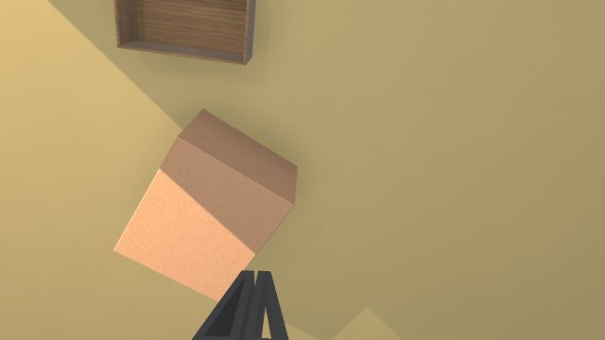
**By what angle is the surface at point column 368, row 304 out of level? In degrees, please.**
0°

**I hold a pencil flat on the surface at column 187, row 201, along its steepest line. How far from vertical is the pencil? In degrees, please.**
90°

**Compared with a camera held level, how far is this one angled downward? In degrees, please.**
64°

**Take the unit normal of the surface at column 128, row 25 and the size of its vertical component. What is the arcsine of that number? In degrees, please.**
0°

